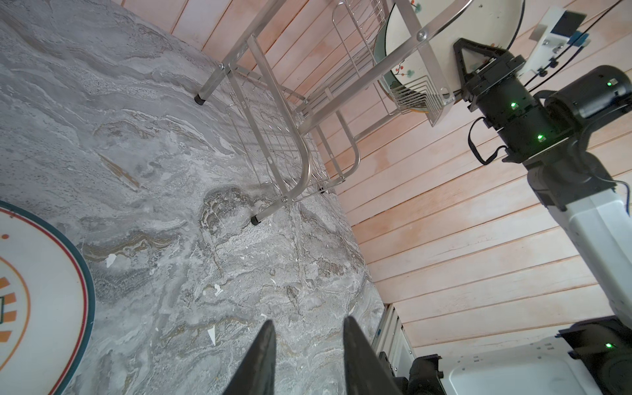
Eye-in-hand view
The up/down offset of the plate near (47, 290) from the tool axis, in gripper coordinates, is 4.6 centimeters down.
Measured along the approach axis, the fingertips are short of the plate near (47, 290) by 6.7 centimeters.
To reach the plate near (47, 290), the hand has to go left.
